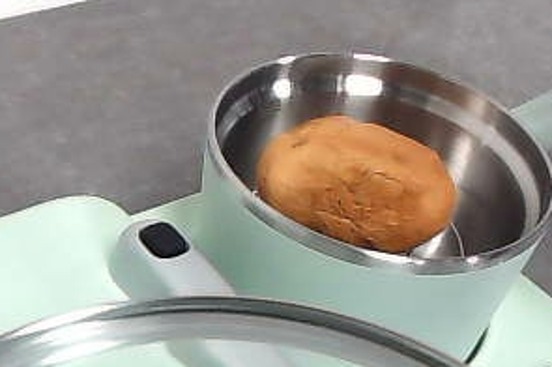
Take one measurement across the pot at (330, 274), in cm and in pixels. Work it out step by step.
Real size ≈ 15.0 cm
Edge pixels: (211, 134), (542, 233)
Size in pixels = √((542 − 211)² + (233 − 134)²) = 345 px
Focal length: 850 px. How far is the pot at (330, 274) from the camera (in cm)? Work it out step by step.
Depth = focal length × real size ÷ size in pixels = 850 × 15.0 ÷ 345 = 37.0 cm
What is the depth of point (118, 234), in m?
0.41
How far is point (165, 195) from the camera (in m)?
0.57
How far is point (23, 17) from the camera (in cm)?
71.8
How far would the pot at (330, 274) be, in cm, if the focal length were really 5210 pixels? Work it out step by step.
Depth = focal length × real size ÷ size in pixels = 5210 × 15.0 ÷ 345 = 226.5 cm
